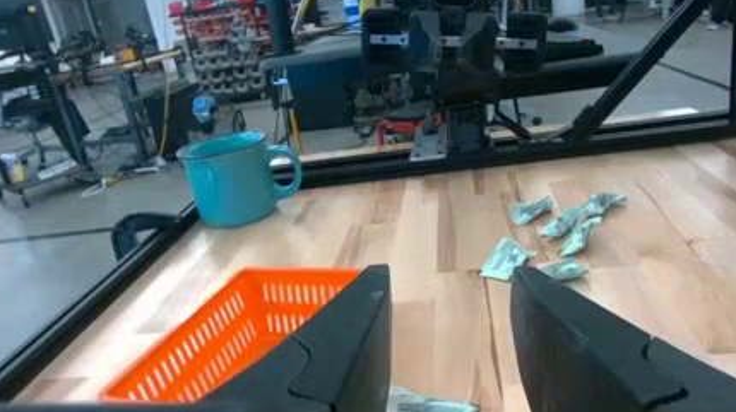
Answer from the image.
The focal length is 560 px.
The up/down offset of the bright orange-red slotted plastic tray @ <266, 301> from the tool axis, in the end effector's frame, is 13.5 cm down.
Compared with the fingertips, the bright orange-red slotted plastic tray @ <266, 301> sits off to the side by 10.0 cm to the left.
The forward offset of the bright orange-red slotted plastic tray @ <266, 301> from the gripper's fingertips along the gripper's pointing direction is 22.0 cm.
